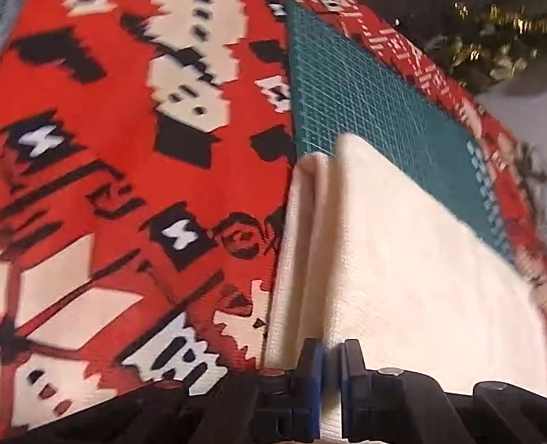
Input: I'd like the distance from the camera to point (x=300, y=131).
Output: Depth: 27.1 centimetres.
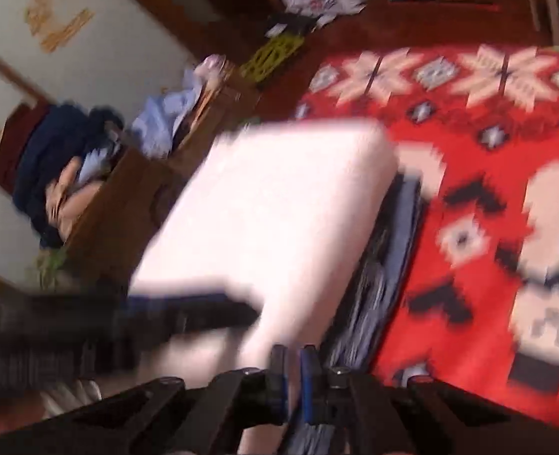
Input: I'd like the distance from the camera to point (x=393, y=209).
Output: Depth: 20.7 centimetres.
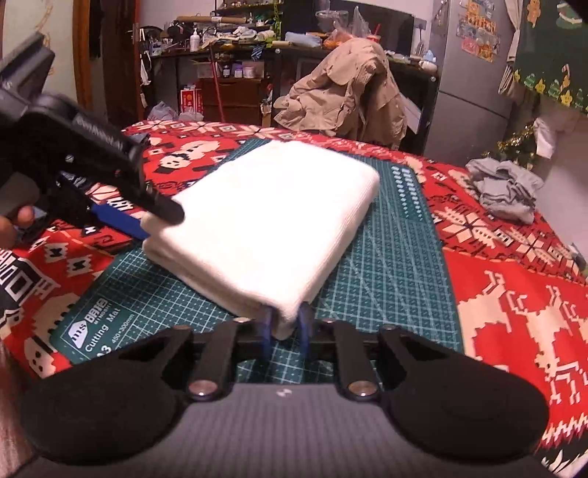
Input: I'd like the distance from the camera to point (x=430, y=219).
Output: Depth: 30.4 centimetres.
